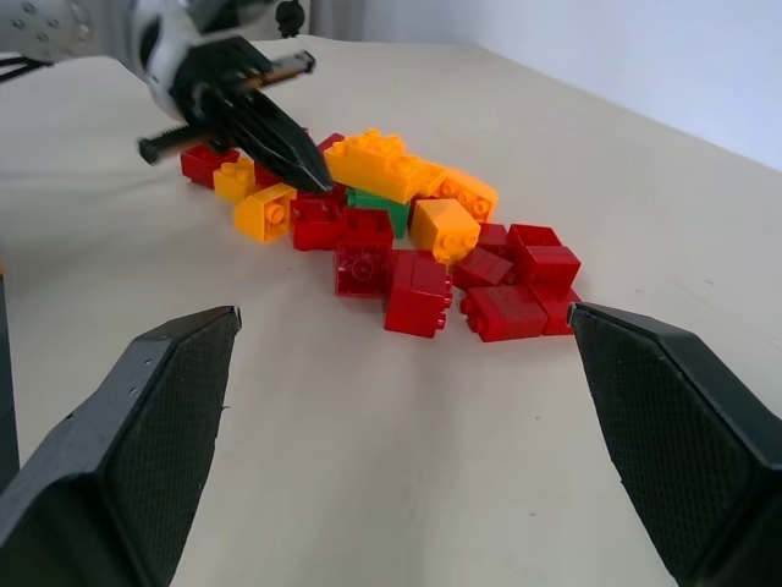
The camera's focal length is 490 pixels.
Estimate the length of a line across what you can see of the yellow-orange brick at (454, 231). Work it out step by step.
Actual size: about 4.6 cm
Edges: (411, 231), (479, 231)
Size in the image = 479 - 411 = 68 px
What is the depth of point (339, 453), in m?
0.20
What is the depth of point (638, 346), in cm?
7.7
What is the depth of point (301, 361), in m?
0.24
